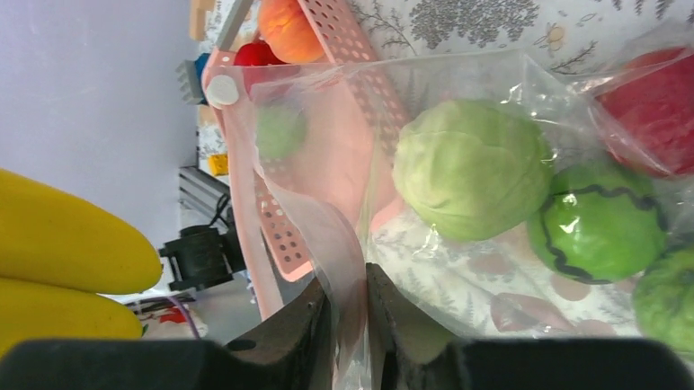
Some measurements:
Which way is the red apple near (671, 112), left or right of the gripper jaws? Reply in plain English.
Going by the photo, right.

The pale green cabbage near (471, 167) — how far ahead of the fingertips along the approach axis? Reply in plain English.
About 10.0 centimeters along the axis.

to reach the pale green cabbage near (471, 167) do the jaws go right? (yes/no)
Yes

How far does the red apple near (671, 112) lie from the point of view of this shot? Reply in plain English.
That's 23.8 centimeters.

